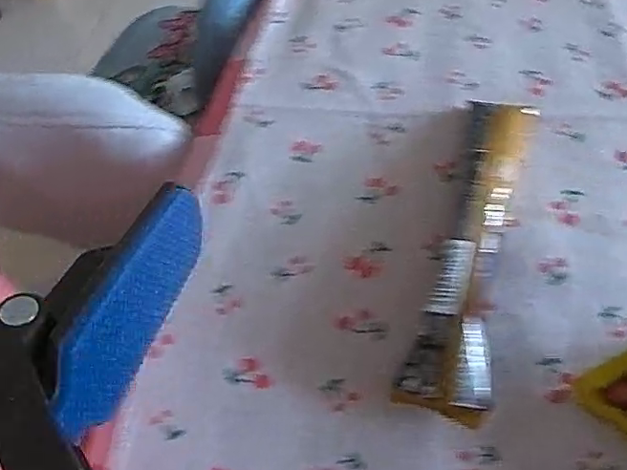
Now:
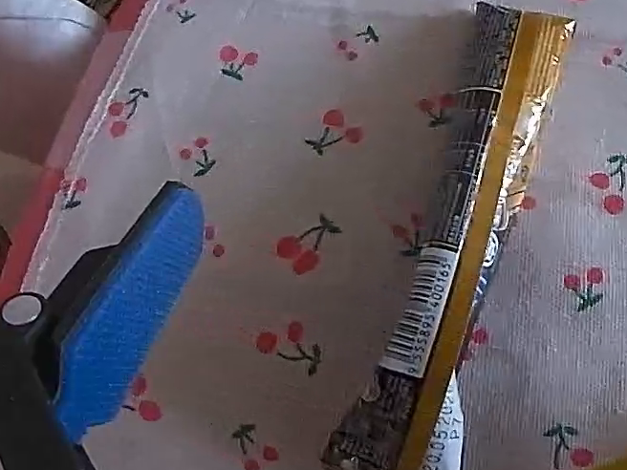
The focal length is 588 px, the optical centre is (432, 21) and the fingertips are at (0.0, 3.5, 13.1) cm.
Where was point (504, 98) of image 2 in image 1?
[491, 156]
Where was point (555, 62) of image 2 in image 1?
[525, 135]
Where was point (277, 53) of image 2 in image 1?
[333, 144]
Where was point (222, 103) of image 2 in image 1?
[298, 178]
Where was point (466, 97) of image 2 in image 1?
[466, 159]
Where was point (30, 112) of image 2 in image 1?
[123, 204]
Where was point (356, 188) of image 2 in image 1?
[398, 223]
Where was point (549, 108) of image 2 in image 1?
[522, 164]
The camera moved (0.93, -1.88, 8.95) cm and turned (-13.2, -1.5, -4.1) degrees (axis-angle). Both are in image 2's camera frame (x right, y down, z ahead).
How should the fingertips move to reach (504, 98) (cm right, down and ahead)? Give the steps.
Match in image 1: (491, 156)
Lens distortion: small
With the camera's turn undone = (491, 156) rotated by (13.2, 1.5, 4.1) degrees = (500, 23)
Disparity in y = 23 - 98 = -75 px
Pixels from centre = 23 - 21 = 2 px
Depth = (focal length · move down - pixels from centre · move ahead) / disparity = (588 · (-1.88) - 2 · 8.95) / (-75) = (-1105.44 - 17.9) / (-75) = -1123.34 / (-75) = 15.0 cm
Right of the camera = (x - centre x) · depth / focal length = (504 - 432) · 15.0 / 588 = 1.8 cm
Down from the camera = (y - centre y) · depth / focal length = (98 - 21) · 15.0 / 588 = 2.0 cm
From the fingertips = (right, down, depth) - fingertips = (1.8, 2.0, 15.0) - (0.0, 3.5, 13.1) = (1.8, -1.5, 1.9) cm
Between the fingers? no
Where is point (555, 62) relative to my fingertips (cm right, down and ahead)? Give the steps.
Match in image 1: (525, 135)
Lens distortion: small
With the camera's turn undone = (525, 135) rotated by (13.2, 1.5, 4.1) degrees = (536, 5)
Disparity in y = 5 - 62 = -57 px
Pixels from centre = 5 - 21 = -16 px
Depth = (focal length · move down - pixels from centre · move ahead) / disparity = (588 · (-1.88) - (-16) · 8.95) / (-57) = (-1105.44 - (-143.2)) / (-57) = -962.24 / (-57) = 16.9 cm
Right of the camera = (x - centre x) · depth / focal length = (555 - 432) · 16.9 / 588 = 3.5 cm
Down from the camera = (y - centre y) · depth / focal length = (62 - 21) · 16.9 / 588 = 1.2 cm
From the fingertips = (right, down, depth) - fingertips = (3.5, 1.2, 16.9) - (0.0, 3.5, 13.1) = (3.5, -2.3, 3.8) cm
Between the fingers? no
